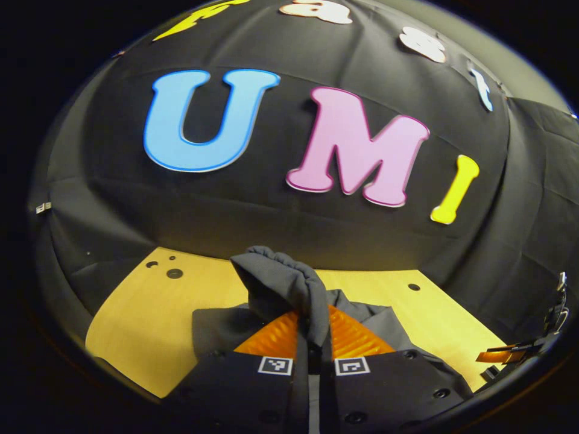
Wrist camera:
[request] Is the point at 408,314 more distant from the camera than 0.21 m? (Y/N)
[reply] Y
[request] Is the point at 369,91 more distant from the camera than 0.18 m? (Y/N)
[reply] Y
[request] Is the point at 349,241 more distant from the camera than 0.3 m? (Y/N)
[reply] Y
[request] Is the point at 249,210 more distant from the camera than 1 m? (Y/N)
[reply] N
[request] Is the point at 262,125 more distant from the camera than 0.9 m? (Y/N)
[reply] N
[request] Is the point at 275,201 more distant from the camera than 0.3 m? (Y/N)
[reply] Y
